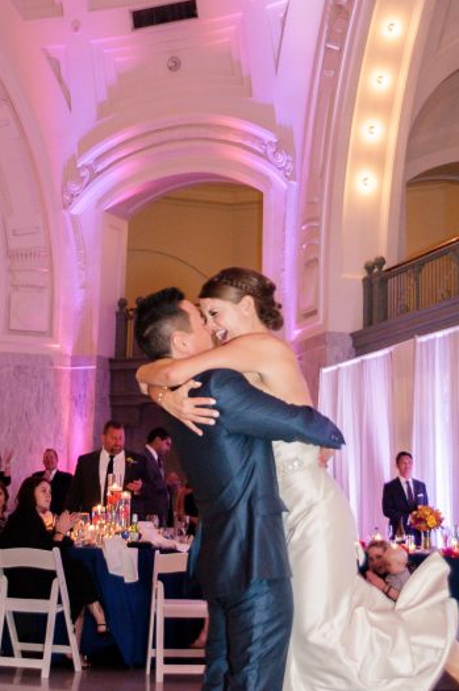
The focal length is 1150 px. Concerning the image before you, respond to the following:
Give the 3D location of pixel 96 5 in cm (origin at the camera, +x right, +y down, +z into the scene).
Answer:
(-211, -539, 1813)

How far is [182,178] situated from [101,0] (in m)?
3.08

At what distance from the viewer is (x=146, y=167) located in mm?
18564

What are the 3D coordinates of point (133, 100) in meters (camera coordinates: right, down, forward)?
(-1.55, -3.95, 18.45)

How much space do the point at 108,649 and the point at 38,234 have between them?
11.1 metres

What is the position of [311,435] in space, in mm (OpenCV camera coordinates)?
(232, 254, 3284)

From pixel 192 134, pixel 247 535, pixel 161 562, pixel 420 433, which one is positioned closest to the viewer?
pixel 247 535

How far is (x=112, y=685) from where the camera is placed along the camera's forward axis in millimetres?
7411

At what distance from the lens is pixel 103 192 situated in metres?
18.8

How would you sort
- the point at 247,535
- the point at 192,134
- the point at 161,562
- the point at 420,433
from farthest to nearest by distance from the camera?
the point at 192,134 → the point at 420,433 → the point at 161,562 → the point at 247,535

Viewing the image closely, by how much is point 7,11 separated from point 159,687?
1372 centimetres

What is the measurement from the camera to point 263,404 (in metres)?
3.26

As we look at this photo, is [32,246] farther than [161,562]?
Yes

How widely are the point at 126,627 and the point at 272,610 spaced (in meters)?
5.28

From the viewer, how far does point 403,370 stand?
14349mm

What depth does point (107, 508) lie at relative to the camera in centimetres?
898

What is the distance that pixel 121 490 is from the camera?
30.5 ft

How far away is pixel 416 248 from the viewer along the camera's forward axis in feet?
73.6

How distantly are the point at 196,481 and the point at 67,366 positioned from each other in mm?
15208

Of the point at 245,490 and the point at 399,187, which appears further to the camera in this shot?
the point at 399,187

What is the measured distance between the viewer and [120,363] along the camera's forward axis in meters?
18.8

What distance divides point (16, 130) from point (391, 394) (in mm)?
7981

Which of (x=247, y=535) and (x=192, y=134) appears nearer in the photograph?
(x=247, y=535)
